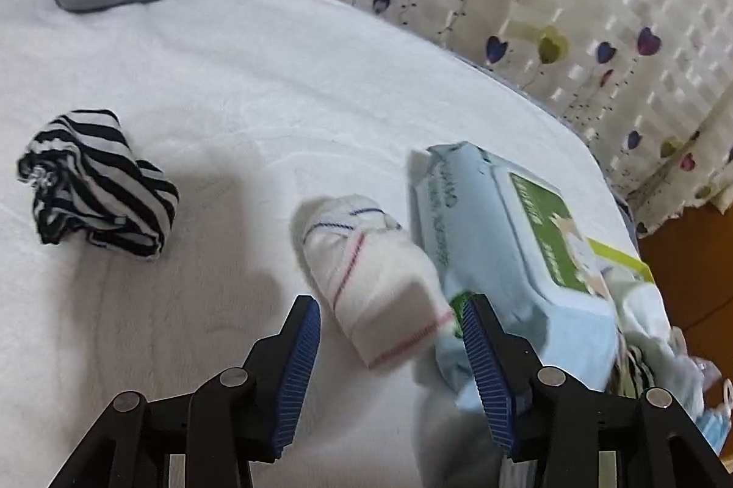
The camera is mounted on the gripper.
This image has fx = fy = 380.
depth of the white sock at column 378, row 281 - 5.8 inches
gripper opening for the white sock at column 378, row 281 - 1.8 inches
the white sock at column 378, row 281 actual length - 2.9 inches
